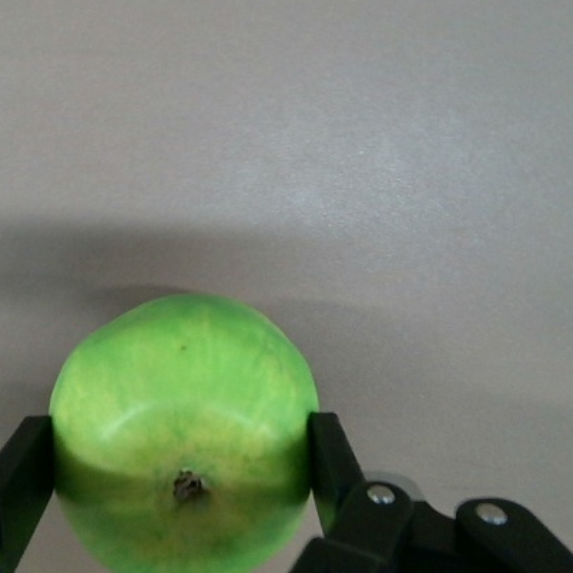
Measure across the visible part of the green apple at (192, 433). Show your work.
True size ~ 6.5 cm
Opposite edges: (54, 433), (305, 433)
Size in pixels = 305 - 54 = 251 px
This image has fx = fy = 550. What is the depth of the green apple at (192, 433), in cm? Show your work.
Depth = focal length * true size / size in pixels = 550 * 6.5 / 251 = 14.2 cm
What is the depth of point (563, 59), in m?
0.210
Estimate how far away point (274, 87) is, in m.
0.216
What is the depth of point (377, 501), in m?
0.108
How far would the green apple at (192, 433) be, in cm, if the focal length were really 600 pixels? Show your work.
Depth = focal length * true size / size in pixels = 600 * 6.5 / 251 = 15.5 cm
